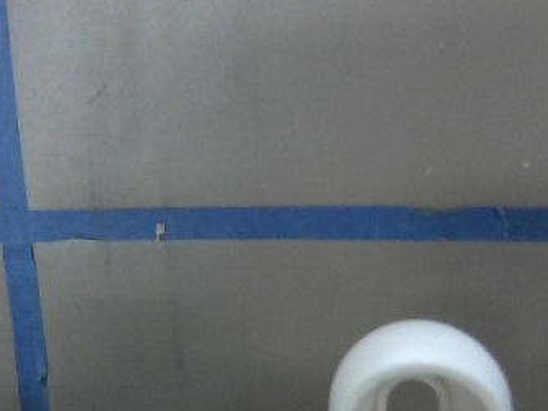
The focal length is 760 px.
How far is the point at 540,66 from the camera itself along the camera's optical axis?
0.211 meters

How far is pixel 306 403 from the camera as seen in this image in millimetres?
229

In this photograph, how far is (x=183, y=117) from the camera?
22.4 centimetres

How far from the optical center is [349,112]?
218mm

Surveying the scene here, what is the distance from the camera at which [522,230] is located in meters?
0.216

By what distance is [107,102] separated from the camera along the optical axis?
0.226m

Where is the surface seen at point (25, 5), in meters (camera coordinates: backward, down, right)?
(-0.226, -0.058, -0.073)

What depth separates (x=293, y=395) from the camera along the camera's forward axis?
22.9 cm

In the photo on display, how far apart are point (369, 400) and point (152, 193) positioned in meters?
0.090

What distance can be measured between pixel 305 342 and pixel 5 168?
105 millimetres

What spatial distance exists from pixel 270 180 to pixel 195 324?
5.0 centimetres

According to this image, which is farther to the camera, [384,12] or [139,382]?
[139,382]

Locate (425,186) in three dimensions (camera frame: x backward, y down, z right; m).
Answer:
(-0.218, -0.005, 0.043)

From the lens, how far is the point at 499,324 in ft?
0.720

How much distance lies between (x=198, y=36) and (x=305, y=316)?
0.087m

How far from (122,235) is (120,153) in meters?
0.025

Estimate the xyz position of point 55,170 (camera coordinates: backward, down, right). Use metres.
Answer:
(-0.230, -0.011, -0.066)

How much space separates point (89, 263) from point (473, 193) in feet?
0.379

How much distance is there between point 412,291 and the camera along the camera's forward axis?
8.72 inches
